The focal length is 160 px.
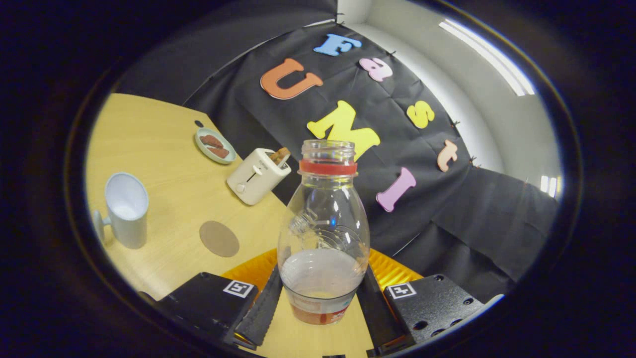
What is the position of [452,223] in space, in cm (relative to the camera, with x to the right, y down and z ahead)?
(85.7, 29.4, 79.3)

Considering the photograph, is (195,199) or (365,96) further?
(365,96)

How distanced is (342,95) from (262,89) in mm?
461

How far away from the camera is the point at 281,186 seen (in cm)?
81.7

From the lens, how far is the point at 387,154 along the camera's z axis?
0.877m

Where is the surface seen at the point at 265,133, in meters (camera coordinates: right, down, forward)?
(-0.298, -0.308, 0.773)

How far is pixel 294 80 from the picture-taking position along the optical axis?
0.742 meters

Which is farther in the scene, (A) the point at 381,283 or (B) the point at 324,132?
(B) the point at 324,132

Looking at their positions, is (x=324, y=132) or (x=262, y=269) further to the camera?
(x=324, y=132)

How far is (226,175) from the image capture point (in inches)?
20.59

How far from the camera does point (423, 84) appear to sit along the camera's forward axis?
0.828 m

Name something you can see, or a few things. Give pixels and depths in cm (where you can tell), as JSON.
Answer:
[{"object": "toaster", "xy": [258, 175], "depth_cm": 45.6}, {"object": "bottle", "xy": [324, 233], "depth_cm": 8.4}, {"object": "plate", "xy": [214, 145], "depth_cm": 54.0}, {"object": "coaster", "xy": [219, 238], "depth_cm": 28.5}, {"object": "cup", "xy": [124, 211]}, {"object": "counter", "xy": [164, 199]}]

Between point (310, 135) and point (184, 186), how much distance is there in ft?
2.139

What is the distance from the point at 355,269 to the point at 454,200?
49.42 inches

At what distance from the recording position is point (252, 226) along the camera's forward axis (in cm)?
42.1

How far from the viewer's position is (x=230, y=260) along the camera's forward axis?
26.0cm

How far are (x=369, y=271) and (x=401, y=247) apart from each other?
44.37 inches

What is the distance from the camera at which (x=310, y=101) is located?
0.776 meters
